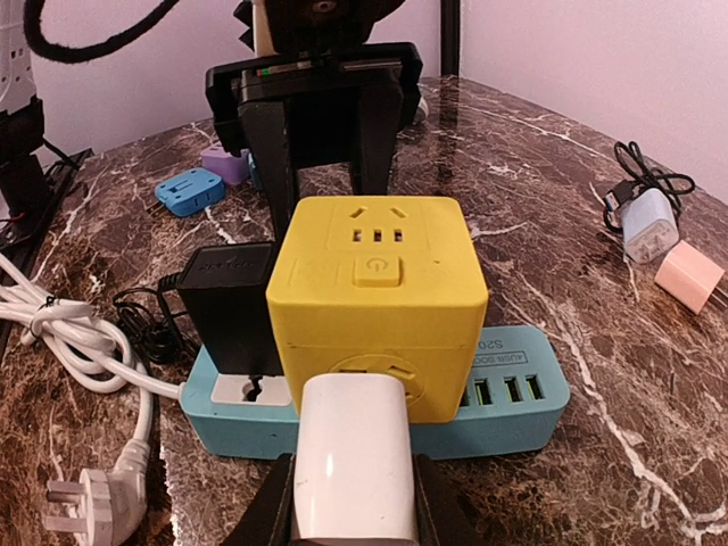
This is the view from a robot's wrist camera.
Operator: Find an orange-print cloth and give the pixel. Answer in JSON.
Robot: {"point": null}
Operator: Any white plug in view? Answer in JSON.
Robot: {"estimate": true}
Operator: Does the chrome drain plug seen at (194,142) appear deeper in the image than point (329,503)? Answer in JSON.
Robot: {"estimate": null}
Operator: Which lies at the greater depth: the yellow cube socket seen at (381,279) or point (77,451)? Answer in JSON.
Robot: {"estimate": "point (77,451)"}
